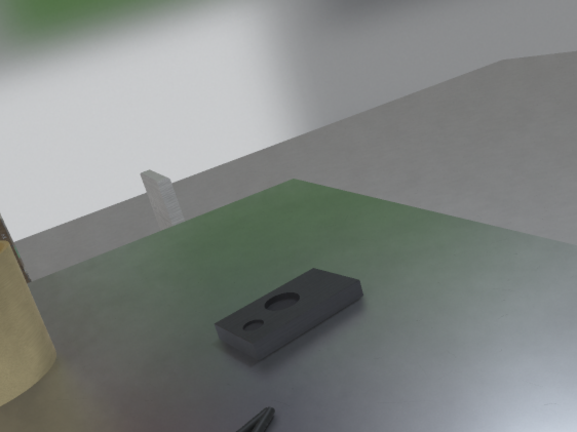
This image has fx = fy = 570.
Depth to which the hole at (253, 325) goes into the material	0.3 cm
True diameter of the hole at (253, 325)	1.9 cm
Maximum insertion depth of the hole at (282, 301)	0.6 cm
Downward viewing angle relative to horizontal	17 deg
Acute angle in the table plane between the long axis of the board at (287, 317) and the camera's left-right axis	37 deg
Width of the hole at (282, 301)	3.3 cm
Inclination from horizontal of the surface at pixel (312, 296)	0 deg
